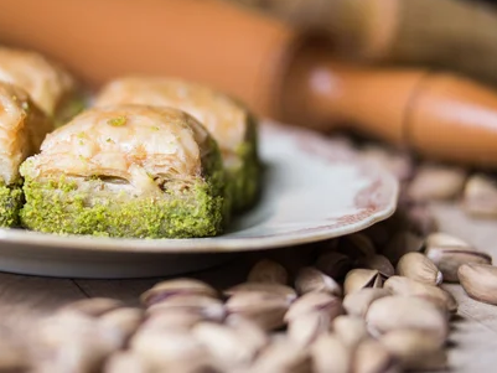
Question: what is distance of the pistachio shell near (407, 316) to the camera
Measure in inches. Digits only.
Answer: 12.3

